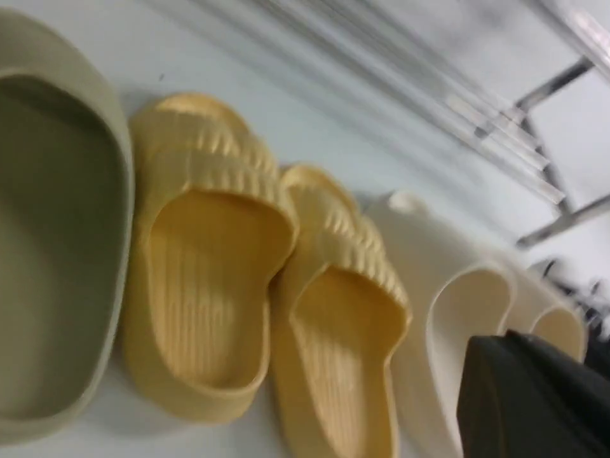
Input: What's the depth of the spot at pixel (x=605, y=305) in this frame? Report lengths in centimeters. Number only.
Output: 67.6
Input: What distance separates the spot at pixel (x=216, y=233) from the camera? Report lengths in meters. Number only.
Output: 0.363
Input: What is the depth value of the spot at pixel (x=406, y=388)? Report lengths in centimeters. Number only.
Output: 40.7
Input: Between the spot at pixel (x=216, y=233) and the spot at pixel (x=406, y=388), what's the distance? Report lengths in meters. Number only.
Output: 0.174
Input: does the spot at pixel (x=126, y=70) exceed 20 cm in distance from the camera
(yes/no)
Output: Yes.
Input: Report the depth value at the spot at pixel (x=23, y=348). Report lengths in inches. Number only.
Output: 9.9
